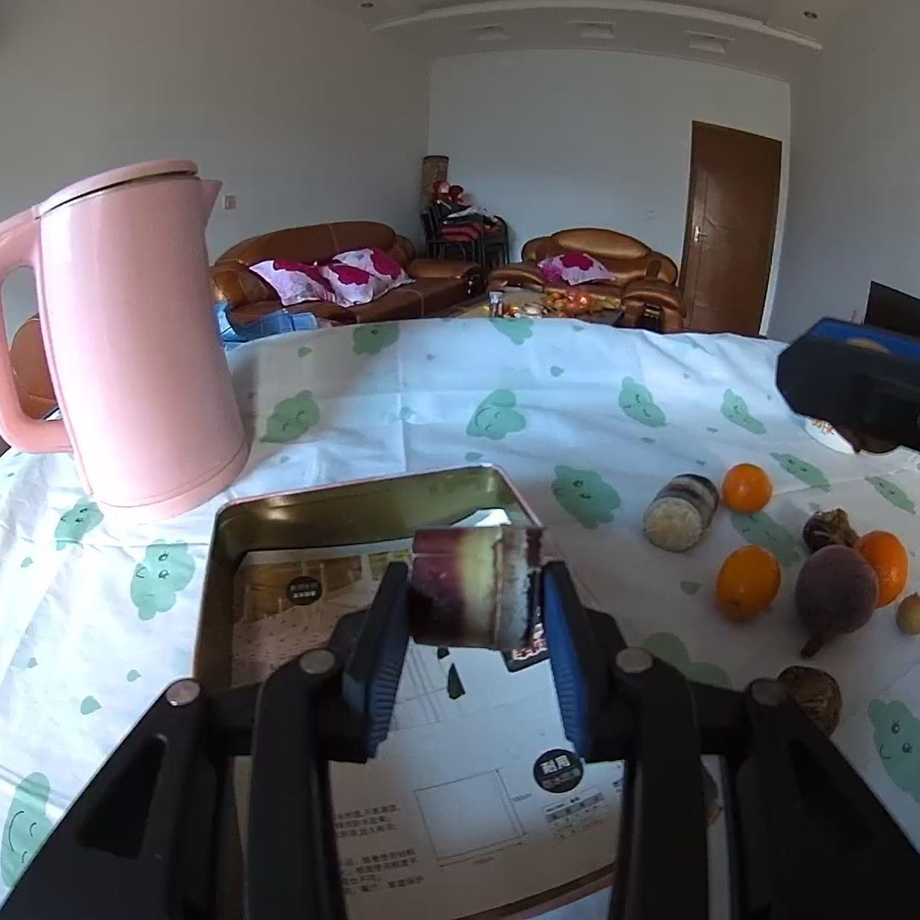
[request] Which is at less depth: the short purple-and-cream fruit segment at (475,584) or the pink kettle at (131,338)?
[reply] the short purple-and-cream fruit segment
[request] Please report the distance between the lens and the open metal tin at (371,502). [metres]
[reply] 0.236m
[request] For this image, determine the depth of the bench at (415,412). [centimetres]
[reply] 38.5cm
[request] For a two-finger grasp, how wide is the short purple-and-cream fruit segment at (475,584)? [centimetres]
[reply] 3.1cm
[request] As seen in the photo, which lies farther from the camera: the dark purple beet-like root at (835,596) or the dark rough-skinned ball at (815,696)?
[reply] the dark purple beet-like root
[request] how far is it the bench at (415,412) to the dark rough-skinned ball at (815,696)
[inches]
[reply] 13.7in
